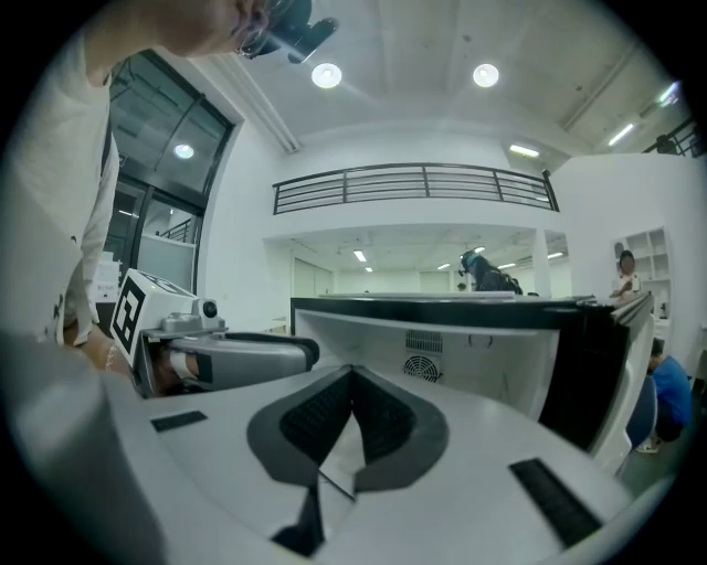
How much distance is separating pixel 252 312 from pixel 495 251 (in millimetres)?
6549

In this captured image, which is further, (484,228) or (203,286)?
(484,228)

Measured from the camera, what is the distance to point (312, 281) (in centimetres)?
564.5

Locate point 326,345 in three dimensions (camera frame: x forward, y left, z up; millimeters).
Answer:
(364, 69, -140)

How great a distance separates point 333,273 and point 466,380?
24.172 ft

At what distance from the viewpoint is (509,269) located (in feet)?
18.689

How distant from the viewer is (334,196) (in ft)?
9.854

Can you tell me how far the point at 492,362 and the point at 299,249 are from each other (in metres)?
4.904

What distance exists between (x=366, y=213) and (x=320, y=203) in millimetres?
1018

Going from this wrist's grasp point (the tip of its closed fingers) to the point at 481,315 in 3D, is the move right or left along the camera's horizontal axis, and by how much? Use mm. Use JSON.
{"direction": "right", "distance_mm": 118}

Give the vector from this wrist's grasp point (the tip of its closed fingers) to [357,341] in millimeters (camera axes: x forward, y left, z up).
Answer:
(337, -9, -103)

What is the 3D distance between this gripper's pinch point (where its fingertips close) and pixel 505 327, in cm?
13.5

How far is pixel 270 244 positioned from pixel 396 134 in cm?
371.5

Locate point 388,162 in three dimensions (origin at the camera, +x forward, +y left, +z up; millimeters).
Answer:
(2869, -637, 2448)

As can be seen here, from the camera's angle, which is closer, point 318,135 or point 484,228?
point 484,228

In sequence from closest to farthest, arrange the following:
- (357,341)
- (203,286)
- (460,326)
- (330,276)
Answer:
1. (460,326)
2. (357,341)
3. (203,286)
4. (330,276)

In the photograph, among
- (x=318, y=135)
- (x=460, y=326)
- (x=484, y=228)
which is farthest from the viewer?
(x=318, y=135)

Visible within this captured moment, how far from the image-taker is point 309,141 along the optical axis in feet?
10.608

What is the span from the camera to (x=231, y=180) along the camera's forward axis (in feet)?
6.938

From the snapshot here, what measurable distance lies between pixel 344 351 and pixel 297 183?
12.547 feet

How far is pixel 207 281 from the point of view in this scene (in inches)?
74.42

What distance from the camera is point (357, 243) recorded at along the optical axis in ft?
14.416

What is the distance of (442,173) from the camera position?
264.5 centimetres

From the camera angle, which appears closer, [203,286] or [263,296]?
[203,286]

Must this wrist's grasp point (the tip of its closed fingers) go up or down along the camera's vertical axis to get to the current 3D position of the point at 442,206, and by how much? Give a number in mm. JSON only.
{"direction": "up", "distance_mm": 1364}

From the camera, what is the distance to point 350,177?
2.966 meters

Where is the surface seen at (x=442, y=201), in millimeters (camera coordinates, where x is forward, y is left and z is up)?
(2474, -1459, 1419)
